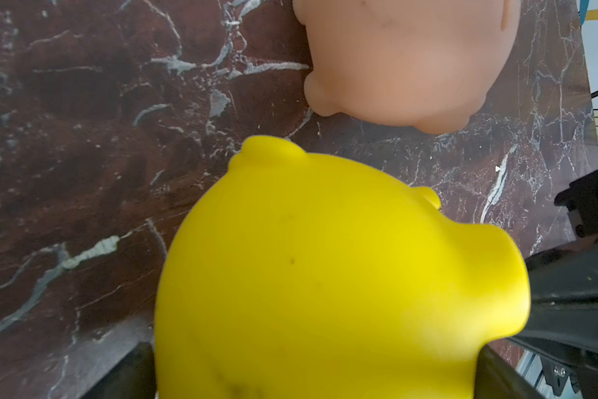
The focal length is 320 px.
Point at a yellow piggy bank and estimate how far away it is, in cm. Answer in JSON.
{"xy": [336, 299], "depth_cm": 7.3}
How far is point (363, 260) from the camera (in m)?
0.076
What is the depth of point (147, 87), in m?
0.148
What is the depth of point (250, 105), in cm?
17.7
